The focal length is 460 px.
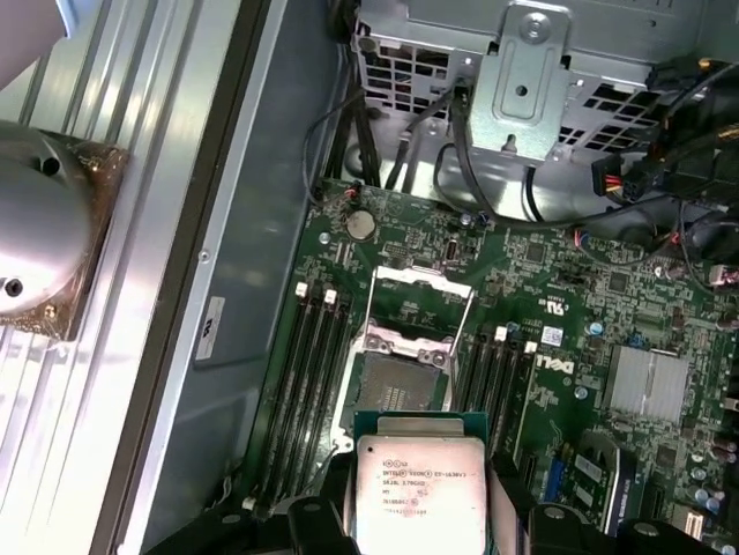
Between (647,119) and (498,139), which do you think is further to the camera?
(647,119)

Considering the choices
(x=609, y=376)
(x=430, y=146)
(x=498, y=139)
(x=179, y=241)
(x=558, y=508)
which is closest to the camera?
(x=558, y=508)

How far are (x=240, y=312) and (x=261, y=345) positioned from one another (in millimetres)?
56

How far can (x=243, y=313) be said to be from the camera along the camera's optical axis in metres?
0.26

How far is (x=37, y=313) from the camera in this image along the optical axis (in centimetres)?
35.1

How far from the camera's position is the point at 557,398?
0.31 m

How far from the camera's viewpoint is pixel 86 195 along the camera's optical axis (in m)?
0.35

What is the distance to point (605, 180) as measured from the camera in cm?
28.1

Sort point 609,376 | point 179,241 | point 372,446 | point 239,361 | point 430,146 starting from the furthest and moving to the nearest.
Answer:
1. point 430,146
2. point 609,376
3. point 239,361
4. point 179,241
5. point 372,446

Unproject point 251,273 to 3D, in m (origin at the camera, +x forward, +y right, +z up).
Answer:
(0.253, -0.064, 0.007)

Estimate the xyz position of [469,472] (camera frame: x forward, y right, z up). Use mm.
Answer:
(144, 32, -59)

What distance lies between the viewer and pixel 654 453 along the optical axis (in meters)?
0.30

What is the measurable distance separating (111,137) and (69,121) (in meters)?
0.04

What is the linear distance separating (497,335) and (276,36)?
0.21 m

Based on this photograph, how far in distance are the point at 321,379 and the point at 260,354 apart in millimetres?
46

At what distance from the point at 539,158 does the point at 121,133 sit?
0.33 metres

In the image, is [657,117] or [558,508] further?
[657,117]

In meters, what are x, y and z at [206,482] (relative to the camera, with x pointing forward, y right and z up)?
(0.266, -0.094, -0.115)

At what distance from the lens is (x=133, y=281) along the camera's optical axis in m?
0.36

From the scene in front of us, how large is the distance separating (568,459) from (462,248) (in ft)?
0.50

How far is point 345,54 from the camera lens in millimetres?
332

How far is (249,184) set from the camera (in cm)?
22.1

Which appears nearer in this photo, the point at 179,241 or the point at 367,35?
the point at 179,241
